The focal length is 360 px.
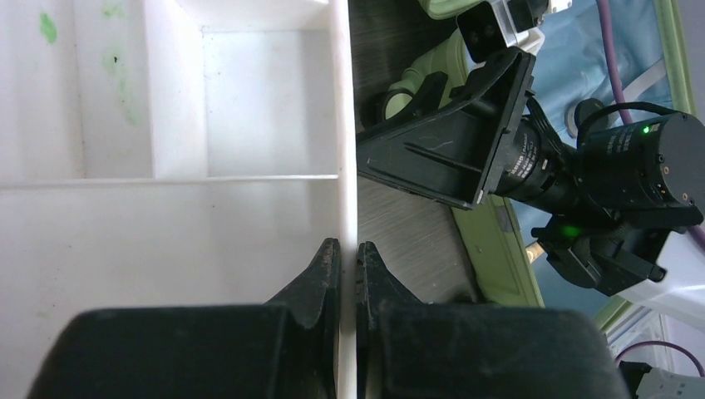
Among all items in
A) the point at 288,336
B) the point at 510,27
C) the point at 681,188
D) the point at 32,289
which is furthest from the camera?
the point at 510,27

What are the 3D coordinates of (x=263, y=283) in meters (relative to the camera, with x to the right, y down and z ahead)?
(-0.044, 0.040, 0.177)

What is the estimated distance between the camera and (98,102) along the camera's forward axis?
0.649 feet

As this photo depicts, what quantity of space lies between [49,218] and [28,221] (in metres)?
0.010

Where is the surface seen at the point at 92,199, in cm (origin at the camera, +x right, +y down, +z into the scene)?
(-12.9, -0.1, 17.7)

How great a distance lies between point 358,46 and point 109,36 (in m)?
0.289

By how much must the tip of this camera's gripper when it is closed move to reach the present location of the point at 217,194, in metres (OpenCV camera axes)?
(-0.064, -0.022, 0.028)

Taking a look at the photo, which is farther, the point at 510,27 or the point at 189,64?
the point at 510,27

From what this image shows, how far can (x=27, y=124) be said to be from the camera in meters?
0.187

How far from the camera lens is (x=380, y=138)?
21.0 cm

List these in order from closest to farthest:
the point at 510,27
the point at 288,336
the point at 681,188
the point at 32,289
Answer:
1. the point at 288,336
2. the point at 32,289
3. the point at 681,188
4. the point at 510,27

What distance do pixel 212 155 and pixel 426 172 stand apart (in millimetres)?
128

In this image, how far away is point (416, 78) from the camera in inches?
16.13

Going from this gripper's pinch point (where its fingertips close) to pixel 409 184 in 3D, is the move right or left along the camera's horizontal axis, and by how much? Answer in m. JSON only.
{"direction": "right", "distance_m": 0.037}

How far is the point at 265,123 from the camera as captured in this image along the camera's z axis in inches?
8.11

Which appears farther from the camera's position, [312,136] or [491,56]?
[491,56]

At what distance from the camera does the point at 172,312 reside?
0.108 ft

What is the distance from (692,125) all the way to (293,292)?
0.257 m

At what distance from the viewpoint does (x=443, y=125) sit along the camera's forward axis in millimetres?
218

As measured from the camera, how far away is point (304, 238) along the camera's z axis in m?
0.178

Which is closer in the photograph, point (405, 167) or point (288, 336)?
point (288, 336)

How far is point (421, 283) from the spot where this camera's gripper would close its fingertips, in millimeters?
355

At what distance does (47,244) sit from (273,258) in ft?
0.371

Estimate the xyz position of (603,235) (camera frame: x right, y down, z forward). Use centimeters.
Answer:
(18.7, 2.5, 26.5)

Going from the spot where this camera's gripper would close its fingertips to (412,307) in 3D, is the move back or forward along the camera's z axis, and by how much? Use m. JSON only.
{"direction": "back", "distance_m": 0.116}

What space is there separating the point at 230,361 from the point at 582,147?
287mm

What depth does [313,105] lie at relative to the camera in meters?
0.205
